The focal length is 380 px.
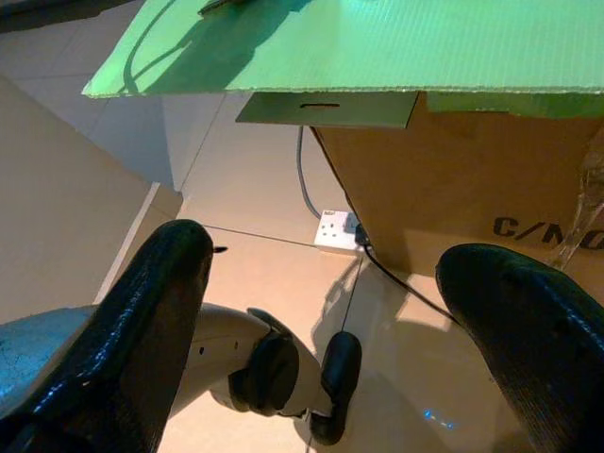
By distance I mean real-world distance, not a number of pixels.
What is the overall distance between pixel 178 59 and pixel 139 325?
0.728ft

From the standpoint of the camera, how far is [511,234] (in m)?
0.421

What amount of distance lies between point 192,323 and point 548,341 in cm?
7.3

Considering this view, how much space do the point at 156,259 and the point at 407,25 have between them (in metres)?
0.164

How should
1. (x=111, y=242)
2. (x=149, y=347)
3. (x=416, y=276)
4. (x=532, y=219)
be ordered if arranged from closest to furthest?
(x=149, y=347) → (x=532, y=219) → (x=416, y=276) → (x=111, y=242)

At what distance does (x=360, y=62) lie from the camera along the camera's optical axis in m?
0.178

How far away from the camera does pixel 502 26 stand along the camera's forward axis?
0.157 meters

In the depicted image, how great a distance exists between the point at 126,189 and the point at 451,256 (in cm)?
91.5

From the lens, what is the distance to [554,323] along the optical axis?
6.6 cm

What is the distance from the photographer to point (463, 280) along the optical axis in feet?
0.305

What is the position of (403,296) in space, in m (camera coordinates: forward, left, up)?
(0.689, -0.185, -0.128)

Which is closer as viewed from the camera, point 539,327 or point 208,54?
point 539,327

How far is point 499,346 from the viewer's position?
8.1 centimetres

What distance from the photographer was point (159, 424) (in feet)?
0.239

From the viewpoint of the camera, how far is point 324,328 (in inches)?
28.48

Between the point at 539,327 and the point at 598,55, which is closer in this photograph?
the point at 539,327

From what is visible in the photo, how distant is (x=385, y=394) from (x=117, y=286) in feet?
2.199

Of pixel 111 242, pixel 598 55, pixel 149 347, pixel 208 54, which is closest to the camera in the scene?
pixel 149 347

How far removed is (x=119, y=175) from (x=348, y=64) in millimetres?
820

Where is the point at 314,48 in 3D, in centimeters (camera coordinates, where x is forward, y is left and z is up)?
(19.5, -0.7, 9.2)

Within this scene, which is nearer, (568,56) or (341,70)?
(568,56)

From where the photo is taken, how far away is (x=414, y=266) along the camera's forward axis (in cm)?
66.0

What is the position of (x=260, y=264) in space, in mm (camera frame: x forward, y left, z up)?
(815, 89, -82)
